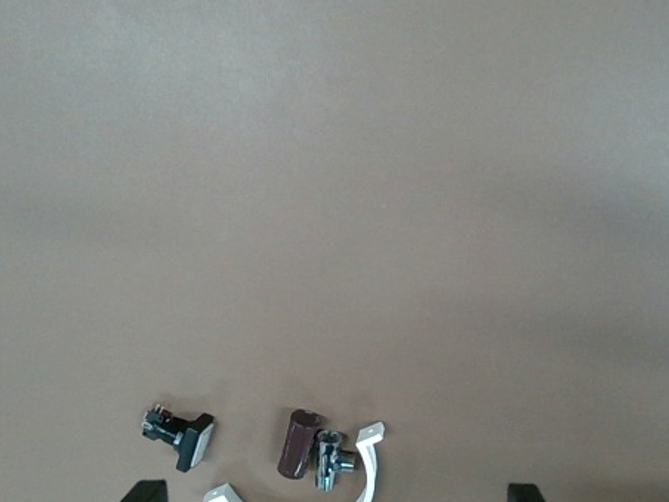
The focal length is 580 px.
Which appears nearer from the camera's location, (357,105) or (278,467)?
(357,105)

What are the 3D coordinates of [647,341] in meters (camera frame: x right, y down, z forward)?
(0.286, 0.082, 0.500)

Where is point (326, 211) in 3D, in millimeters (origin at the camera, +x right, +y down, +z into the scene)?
(-6, -34, 506)

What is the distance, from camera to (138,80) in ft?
1.64

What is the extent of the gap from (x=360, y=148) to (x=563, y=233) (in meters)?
0.19

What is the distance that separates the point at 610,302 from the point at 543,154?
0.482 feet

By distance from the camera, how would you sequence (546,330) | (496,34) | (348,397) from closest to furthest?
(496,34)
(546,330)
(348,397)

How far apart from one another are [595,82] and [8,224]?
0.52 m

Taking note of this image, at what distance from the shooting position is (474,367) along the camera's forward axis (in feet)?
1.72

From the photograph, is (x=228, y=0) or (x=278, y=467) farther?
(x=278, y=467)

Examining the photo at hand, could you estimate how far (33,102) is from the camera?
20.22 inches

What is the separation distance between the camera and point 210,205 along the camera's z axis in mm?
516

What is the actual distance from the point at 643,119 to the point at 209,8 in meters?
0.36

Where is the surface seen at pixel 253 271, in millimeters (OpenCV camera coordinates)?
(-72, 19, 525)

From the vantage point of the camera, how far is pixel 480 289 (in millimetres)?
506

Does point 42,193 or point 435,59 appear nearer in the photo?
point 435,59

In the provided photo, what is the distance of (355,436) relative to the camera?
550 mm

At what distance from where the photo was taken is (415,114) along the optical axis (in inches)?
18.91

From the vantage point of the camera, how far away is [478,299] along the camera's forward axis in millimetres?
509

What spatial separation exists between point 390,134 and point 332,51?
0.262 feet

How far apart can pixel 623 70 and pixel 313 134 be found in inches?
10.09

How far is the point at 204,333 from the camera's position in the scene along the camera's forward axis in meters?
0.54

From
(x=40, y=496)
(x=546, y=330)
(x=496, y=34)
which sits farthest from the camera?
(x=40, y=496)
